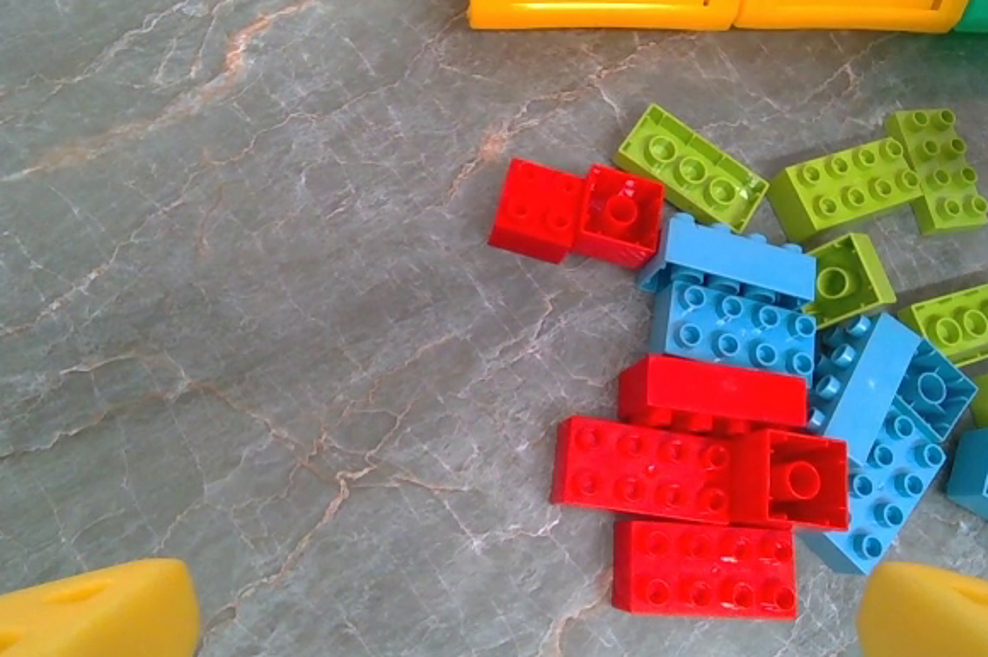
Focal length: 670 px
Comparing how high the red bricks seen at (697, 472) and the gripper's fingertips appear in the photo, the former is higher.
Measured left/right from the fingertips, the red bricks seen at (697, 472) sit 6.3 centimeters right.
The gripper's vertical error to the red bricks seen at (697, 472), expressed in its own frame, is 7.9 centimeters down.
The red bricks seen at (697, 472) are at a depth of 24.8 centimeters.
